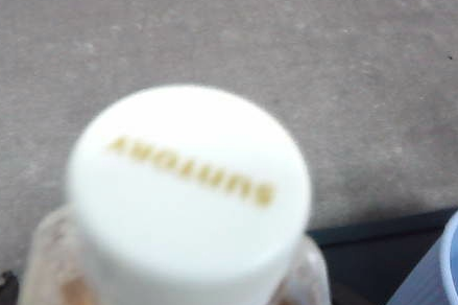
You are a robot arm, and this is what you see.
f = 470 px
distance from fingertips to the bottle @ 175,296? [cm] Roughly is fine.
Close to 7cm.

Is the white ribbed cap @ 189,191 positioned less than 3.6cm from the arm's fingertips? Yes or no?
No

